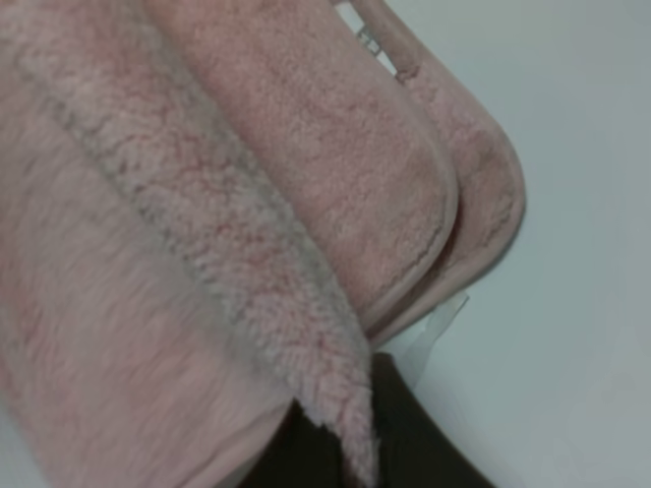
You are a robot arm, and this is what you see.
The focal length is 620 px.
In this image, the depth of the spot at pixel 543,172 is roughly 8.8 inches.
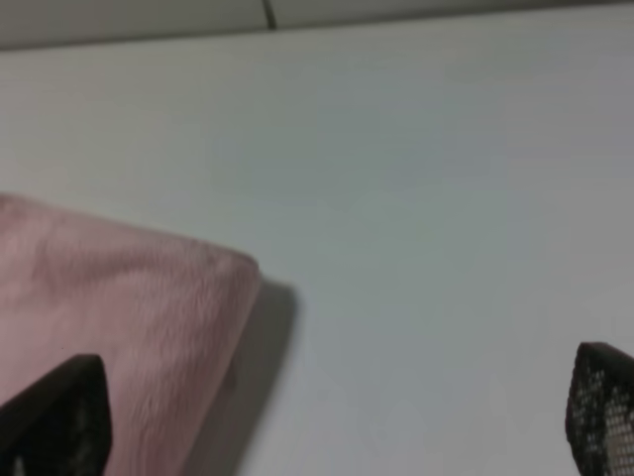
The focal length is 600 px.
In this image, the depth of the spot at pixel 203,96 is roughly 18.4 inches.
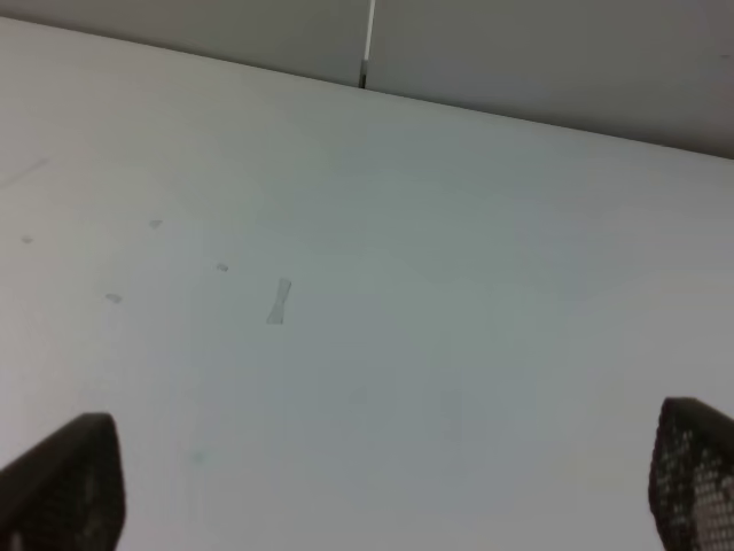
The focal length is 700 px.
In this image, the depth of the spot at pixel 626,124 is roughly 27.4 inches.
